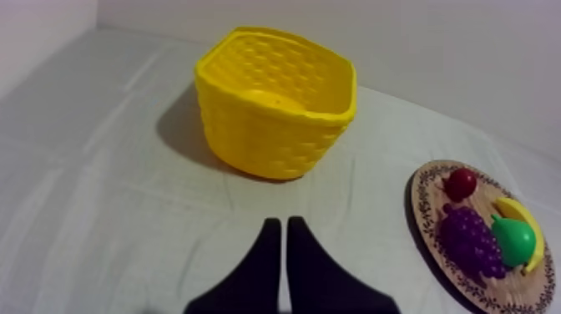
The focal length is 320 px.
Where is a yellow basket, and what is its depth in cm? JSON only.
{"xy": [275, 83], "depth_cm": 54.0}
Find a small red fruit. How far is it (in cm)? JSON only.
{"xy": [460, 184], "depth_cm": 45.9}
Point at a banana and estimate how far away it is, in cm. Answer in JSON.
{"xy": [512, 210], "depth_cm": 45.8}
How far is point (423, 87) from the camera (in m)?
0.696
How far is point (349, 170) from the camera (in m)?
0.465
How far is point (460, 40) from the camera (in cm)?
61.2
